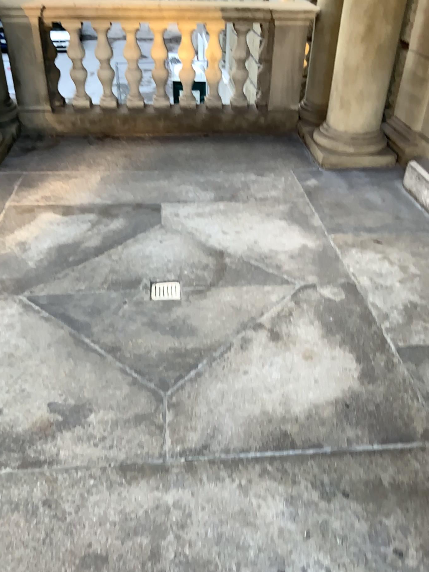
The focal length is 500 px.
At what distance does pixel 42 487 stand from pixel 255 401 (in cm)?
79

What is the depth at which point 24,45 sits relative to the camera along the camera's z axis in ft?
12.6

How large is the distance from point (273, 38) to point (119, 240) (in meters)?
2.35

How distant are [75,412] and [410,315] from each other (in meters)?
1.57

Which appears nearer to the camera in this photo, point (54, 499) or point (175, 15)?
point (54, 499)

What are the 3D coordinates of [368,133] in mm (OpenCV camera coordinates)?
(1181, -1166, 3765)

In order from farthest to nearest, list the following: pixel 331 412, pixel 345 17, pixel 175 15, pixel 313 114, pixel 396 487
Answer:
pixel 313 114, pixel 175 15, pixel 345 17, pixel 331 412, pixel 396 487

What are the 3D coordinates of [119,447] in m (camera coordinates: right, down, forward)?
(-0.33, 0.56, 1.72)

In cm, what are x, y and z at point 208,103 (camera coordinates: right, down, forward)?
(-5, -159, 428)

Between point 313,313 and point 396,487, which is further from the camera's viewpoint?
point 313,313

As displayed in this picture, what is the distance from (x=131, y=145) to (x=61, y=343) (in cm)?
248

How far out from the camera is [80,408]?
6.09 ft

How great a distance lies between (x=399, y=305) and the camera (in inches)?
94.6

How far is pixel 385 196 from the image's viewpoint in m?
3.47

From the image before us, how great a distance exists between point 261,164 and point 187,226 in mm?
1171

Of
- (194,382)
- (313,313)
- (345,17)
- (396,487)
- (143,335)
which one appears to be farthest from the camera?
(345,17)

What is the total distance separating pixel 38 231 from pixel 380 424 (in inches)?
85.0

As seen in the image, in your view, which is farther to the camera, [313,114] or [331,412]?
[313,114]

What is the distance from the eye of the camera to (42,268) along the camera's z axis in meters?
2.60

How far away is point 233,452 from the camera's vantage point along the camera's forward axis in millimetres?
1720

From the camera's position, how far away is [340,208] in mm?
3284

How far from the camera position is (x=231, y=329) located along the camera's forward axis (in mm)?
2254

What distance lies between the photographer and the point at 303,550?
1.44 meters
